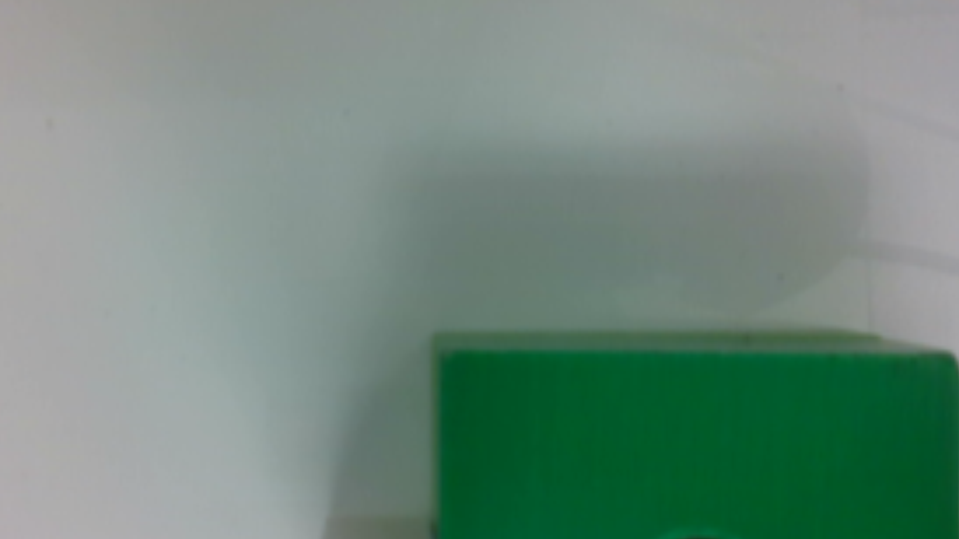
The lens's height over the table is 152 mm.
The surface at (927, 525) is 29 mm above the table.
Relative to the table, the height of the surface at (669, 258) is 0 mm.
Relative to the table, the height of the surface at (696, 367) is 28 mm.
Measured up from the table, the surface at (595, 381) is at 28 mm.
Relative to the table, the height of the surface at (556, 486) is 28 mm.
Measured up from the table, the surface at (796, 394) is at 29 mm.
